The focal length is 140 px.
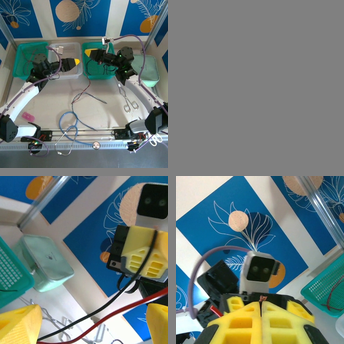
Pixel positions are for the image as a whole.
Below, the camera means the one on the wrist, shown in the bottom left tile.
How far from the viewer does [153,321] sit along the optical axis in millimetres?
82

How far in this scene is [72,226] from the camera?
754mm

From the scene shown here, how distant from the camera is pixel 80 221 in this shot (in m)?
0.74

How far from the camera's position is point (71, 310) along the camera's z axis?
66.4 cm

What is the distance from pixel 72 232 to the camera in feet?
2.50

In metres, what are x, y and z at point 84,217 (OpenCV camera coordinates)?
(0.003, -0.226, 0.727)

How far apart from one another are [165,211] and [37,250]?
53.2 centimetres

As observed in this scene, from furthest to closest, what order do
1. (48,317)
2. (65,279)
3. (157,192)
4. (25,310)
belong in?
(65,279), (48,317), (157,192), (25,310)

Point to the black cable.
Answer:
(108, 303)

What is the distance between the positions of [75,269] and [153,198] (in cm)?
65.1

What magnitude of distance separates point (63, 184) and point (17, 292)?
0.60 m

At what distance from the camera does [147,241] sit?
0.363 feet

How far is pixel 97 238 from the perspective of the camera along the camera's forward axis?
72.7 cm

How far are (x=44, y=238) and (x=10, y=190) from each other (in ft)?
0.82

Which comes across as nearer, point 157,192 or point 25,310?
point 25,310

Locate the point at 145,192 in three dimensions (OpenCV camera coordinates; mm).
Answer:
(80, -89, 174)

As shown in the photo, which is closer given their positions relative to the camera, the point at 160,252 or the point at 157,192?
the point at 160,252

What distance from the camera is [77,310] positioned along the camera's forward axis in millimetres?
701
